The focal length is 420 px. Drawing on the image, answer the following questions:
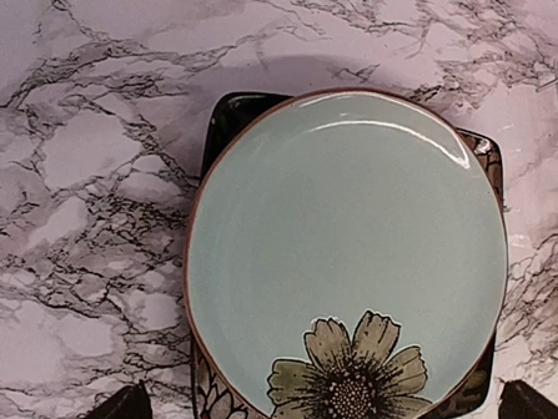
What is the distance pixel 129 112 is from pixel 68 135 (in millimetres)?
38

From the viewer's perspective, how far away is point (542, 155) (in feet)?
0.983

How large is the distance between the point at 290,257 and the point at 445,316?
0.108 m

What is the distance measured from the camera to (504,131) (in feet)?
0.950

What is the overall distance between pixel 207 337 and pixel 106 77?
0.153 meters

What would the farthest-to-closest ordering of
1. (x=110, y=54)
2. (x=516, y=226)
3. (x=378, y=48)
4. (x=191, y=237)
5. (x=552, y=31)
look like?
(x=552, y=31) > (x=516, y=226) > (x=378, y=48) > (x=110, y=54) > (x=191, y=237)

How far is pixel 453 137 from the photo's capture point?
0.234m

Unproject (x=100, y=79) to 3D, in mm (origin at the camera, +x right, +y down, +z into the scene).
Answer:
(-104, -73, 221)

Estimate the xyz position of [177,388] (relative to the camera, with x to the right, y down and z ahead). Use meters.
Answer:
(-0.059, 0.102, 0.224)

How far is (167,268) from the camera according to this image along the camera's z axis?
0.226m

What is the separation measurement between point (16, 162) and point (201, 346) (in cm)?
14.4

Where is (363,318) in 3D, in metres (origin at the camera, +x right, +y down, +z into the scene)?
(0.048, 0.063, 0.232)

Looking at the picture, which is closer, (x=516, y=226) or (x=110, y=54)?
(x=110, y=54)

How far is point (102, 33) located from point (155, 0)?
0.038 metres

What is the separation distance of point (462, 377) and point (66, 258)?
24.4cm

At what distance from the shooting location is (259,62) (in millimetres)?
244

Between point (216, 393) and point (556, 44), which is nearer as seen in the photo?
point (216, 393)

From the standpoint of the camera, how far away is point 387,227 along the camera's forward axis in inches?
9.30

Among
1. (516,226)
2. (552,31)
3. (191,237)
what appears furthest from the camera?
(552,31)

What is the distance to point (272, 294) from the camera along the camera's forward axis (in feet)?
0.716

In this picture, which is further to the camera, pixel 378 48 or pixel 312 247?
pixel 378 48

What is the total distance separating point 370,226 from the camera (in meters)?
0.233

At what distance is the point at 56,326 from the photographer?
20.9 centimetres
